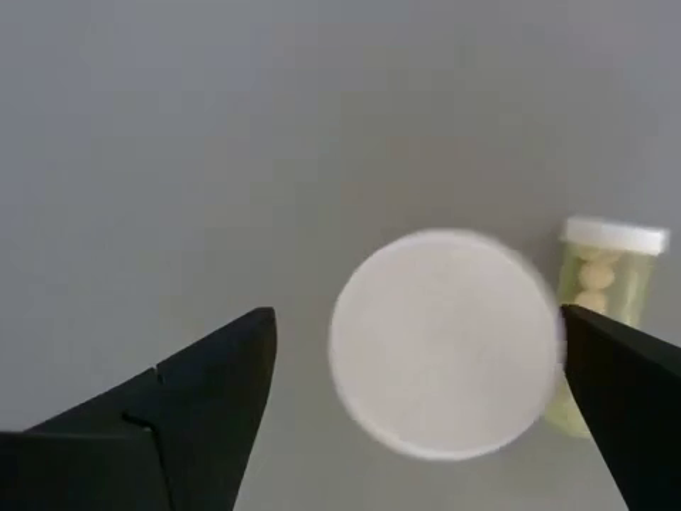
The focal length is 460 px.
**The white cap at (446, 361): nearer than 10mm to the end effector's fingertips? (yes/no)**
No

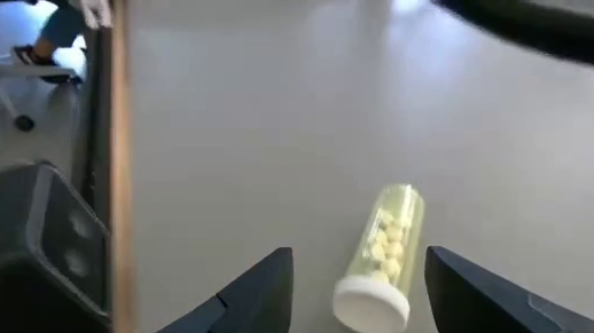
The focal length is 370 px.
**The yellow-green bottle: nearer than 10mm to the end effector's fingertips? (yes/no)**
No

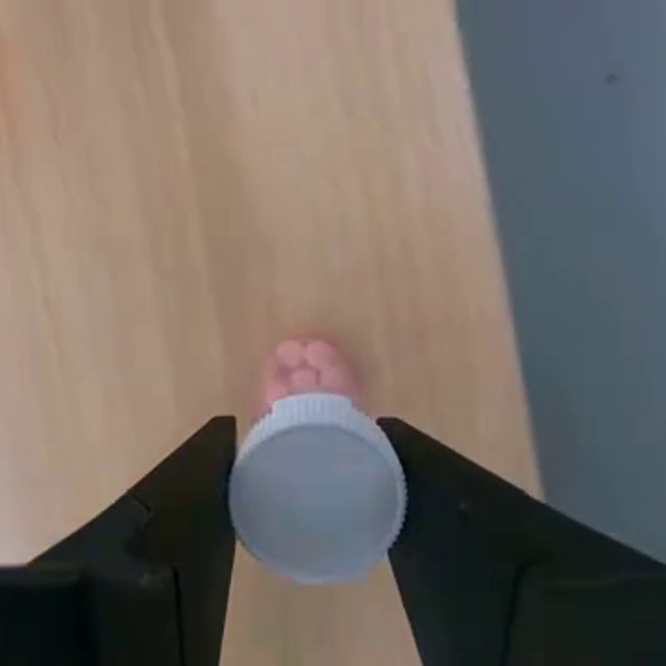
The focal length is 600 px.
**The pink bottle at (317, 485): nearer than 49mm to the end effector's fingertips? (yes/no)**
Yes

